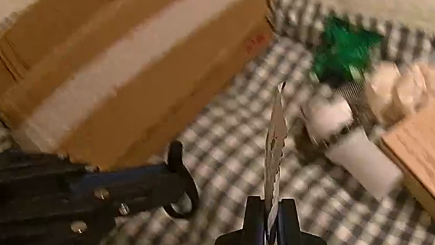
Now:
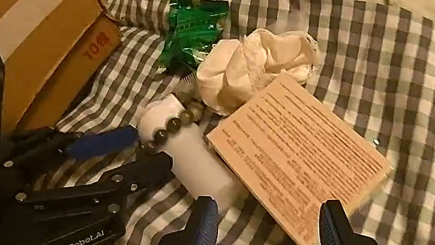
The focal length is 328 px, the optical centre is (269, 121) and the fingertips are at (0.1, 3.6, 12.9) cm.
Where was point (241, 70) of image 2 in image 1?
[409, 91]
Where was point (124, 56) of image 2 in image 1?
[271, 57]
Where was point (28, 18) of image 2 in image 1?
[216, 1]
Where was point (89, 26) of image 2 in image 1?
[255, 23]
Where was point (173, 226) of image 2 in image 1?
[345, 207]
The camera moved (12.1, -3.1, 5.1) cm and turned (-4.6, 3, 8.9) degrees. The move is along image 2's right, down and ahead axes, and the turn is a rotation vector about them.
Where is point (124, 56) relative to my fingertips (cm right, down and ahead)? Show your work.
In image 1: (271, 57)
Lens distortion: too large to triangulate
Depth ≈ 31.1 cm
Right of the camera ≈ -15.0 cm
Down from the camera ≈ -6.7 cm
From the fingertips = (right, down, depth) - fingertips = (-15.0, -6.7, 31.1) - (0.1, 3.6, 12.9) = (-15.1, -10.3, 18.2) cm
Is that point where the fingertips would close? no
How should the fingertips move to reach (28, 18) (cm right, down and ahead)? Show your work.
In image 1: (216, 1)
Lens distortion: too large to triangulate
Depth ≈ 20.6 cm
Right of the camera ≈ -19.8 cm
Down from the camera ≈ -8.4 cm
From the fingertips = (right, down, depth) - fingertips = (-19.8, -8.4, 20.6) - (0.1, 3.6, 12.9) = (-19.9, -12.0, 7.7) cm
Is that point where the fingertips would close? no
